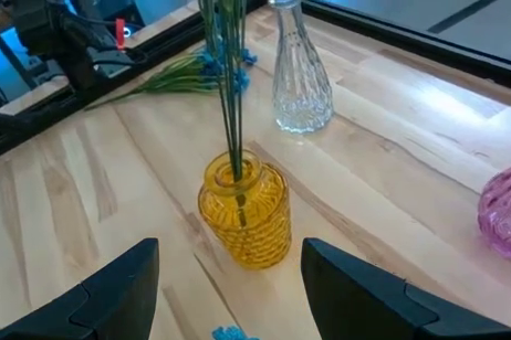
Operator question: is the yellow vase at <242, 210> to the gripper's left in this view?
No
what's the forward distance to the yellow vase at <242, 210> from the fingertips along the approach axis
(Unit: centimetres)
14.9 cm
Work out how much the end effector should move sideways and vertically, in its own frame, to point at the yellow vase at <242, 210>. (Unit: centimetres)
1.7 cm right; 4.8 cm down
